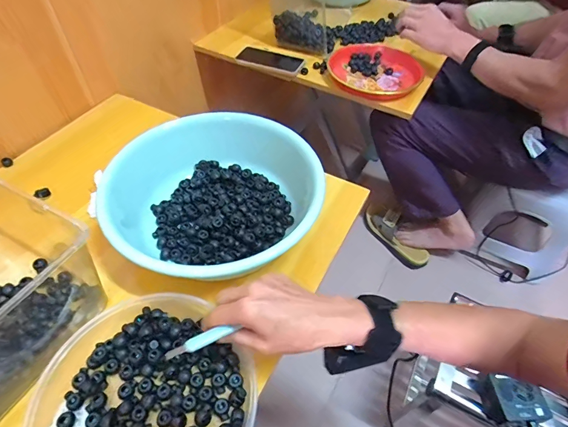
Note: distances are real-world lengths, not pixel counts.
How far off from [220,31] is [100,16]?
324mm

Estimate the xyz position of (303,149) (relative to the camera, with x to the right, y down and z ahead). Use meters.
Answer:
(0.029, -0.097, 0.540)

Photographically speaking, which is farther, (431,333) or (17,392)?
(17,392)

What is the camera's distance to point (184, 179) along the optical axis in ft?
1.977

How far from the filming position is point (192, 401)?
0.390 metres

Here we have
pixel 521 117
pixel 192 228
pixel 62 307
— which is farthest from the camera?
pixel 521 117

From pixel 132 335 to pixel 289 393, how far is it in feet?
1.719

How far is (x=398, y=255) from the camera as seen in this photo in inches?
43.42

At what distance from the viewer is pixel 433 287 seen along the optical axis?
3.577ft

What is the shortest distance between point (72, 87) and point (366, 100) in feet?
1.986

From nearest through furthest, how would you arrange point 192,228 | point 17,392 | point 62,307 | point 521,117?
point 17,392 < point 62,307 < point 192,228 < point 521,117

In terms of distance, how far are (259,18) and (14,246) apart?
0.844 metres

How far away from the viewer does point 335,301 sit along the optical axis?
342mm

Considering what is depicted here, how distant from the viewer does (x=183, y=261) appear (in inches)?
19.70

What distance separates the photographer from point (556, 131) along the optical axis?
0.772 metres

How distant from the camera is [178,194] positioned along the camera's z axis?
583mm

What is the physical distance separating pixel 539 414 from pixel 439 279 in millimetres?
591

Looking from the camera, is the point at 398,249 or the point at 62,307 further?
the point at 398,249

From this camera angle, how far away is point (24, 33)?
59.5 centimetres

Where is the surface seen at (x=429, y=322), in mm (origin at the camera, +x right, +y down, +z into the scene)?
(137, 103, 337)

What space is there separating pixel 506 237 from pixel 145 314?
0.989 metres

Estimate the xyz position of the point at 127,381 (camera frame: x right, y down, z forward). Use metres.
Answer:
(-0.178, 0.190, 0.405)

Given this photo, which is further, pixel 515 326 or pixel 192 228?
pixel 192 228
